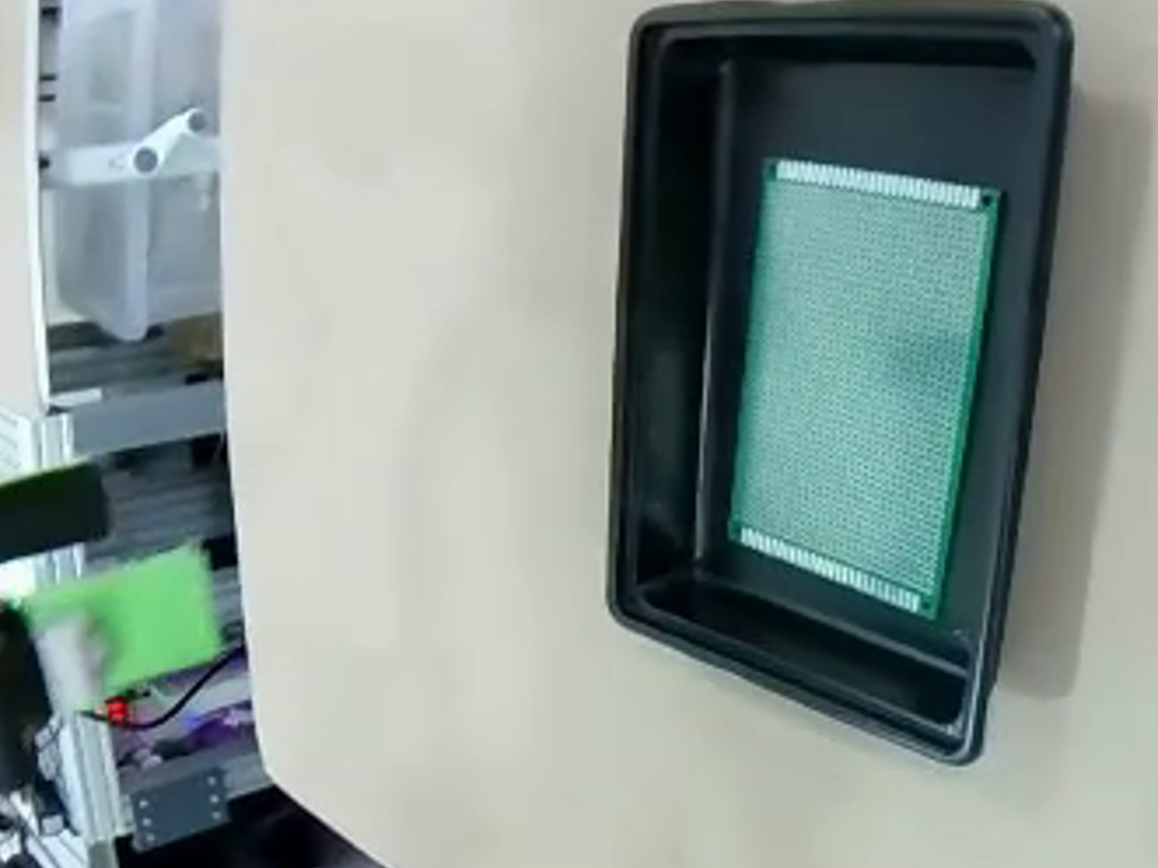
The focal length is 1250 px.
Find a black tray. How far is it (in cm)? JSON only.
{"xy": [949, 92], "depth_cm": 30.6}
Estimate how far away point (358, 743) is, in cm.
60.6
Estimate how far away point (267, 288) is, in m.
0.570
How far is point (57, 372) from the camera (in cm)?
160.1
